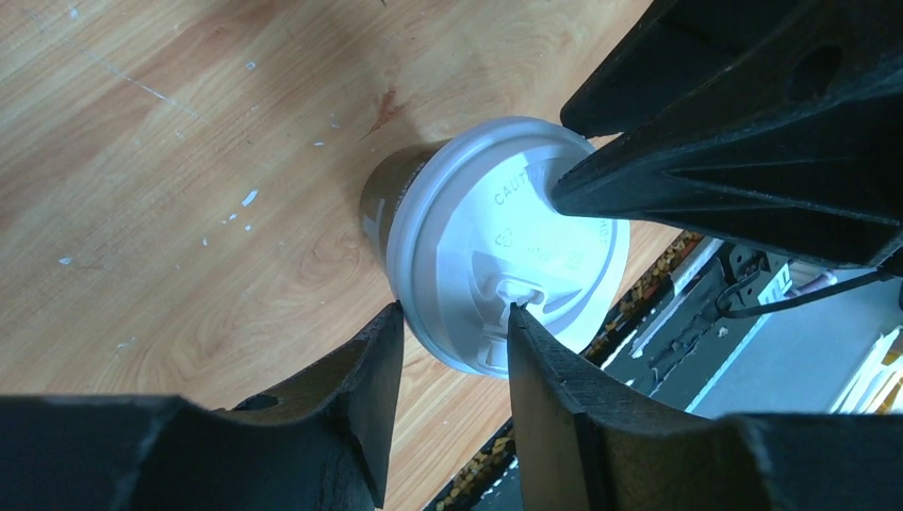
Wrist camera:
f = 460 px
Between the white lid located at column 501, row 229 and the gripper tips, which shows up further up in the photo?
The white lid located at column 501, row 229.
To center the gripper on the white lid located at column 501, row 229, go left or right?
Right.
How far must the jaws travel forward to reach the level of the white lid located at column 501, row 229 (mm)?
About 12 mm.
